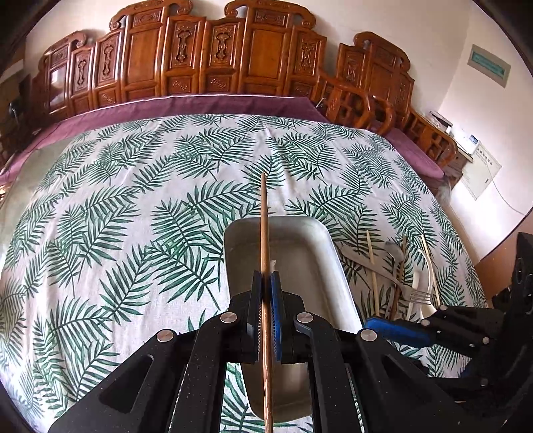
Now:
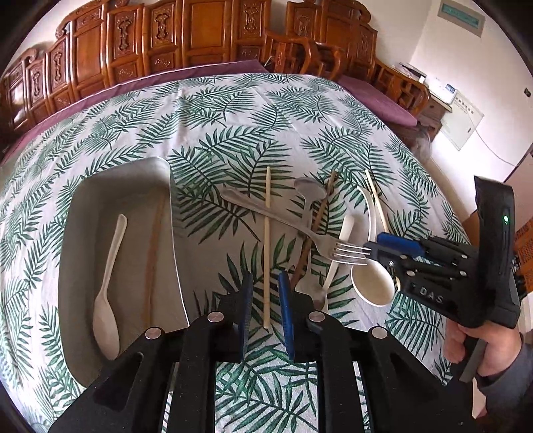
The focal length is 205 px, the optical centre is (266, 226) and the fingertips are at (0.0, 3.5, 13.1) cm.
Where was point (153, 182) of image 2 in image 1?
[303, 237]
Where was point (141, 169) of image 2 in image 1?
[294, 224]
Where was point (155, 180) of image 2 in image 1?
[306, 236]
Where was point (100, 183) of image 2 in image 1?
[245, 227]
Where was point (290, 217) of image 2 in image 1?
[386, 272]
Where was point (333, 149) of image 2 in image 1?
[401, 215]
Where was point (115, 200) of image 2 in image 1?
[246, 243]
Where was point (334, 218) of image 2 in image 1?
[408, 274]
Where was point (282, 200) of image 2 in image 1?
[378, 259]
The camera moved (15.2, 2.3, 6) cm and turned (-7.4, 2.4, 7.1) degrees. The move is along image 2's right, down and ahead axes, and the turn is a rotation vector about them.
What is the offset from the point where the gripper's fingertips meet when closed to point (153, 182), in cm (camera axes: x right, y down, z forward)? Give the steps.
Match in image 1: (303, 237)
Lens distortion: too large to triangulate
Estimated depth ≈ 20.1 cm
Right of the camera ≈ -12.6 cm
Down from the camera ≈ -5.0 cm
Offset = (right, down, depth) - fingertips = (-12.6, -5.0, 20.1) - (0.0, 3.5, 13.1) = (-12.6, -8.5, 7.0) cm
Between the fingers? no
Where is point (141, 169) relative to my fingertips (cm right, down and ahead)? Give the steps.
Match in image 1: (294, 224)
Lens distortion: too large to triangulate
Estimated depth ≈ 18.1 cm
Right of the camera ≈ -13.1 cm
Down from the camera ≈ -6.1 cm
Offset = (right, down, depth) - fingertips = (-13.1, -6.1, 18.1) - (0.0, 3.5, 13.1) = (-13.1, -9.6, 5.0) cm
Between the fingers? no
